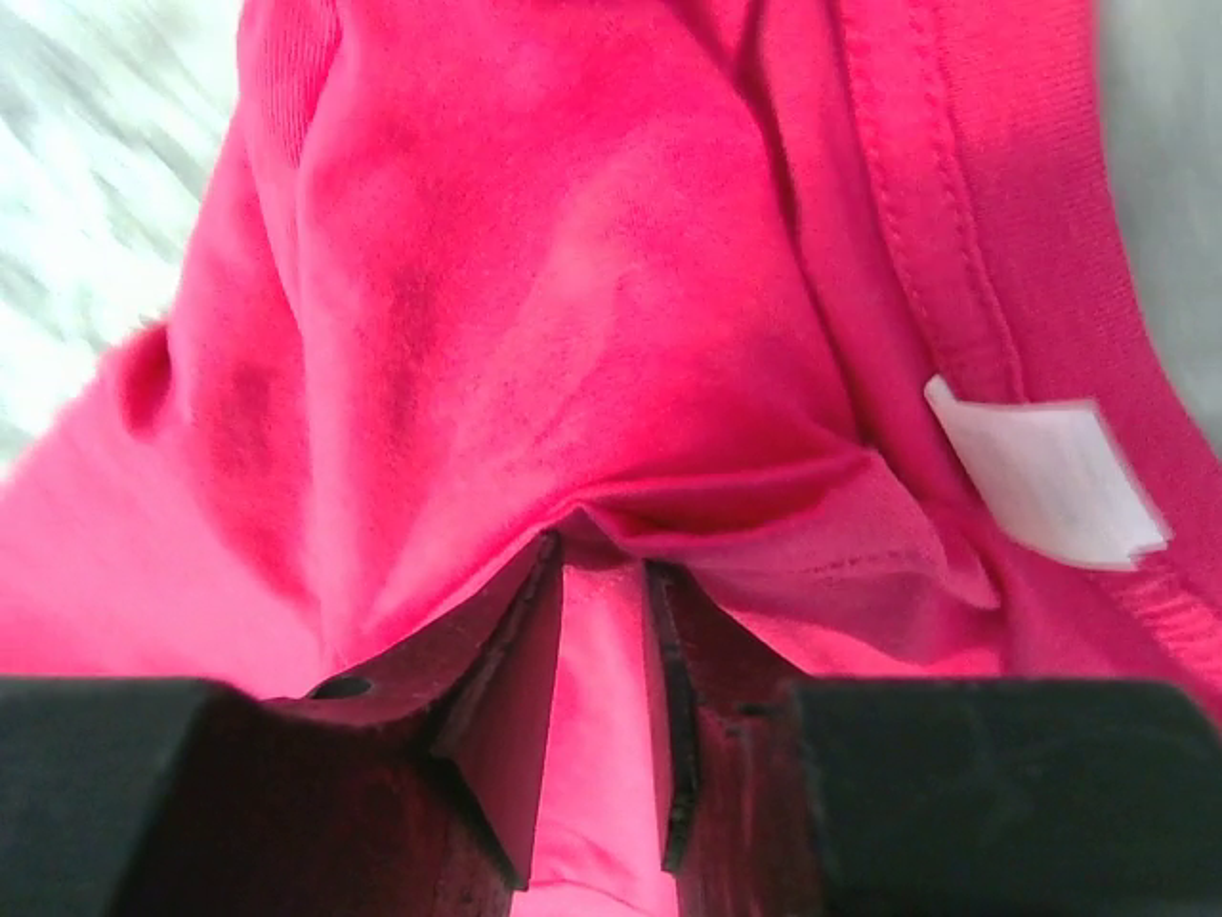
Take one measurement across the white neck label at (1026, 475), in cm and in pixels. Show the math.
Real size ≈ 2.1 cm
Edges: (984, 500), (1104, 432)
Size in pixels = sqrt((1104 - 984)^2 + (500 - 432)^2) = 138 px
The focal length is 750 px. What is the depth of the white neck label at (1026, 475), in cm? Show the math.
Distance = focal length * real size / size in pixels = 750 * 2.1 / 138 = 11.4 cm
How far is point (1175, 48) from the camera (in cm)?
8.6
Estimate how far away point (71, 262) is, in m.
0.156
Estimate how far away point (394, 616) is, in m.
0.162
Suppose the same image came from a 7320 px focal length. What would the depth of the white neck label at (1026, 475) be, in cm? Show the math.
Distance = focal length * real size / size in pixels = 7320 * 2.1 / 138 = 111.4 cm
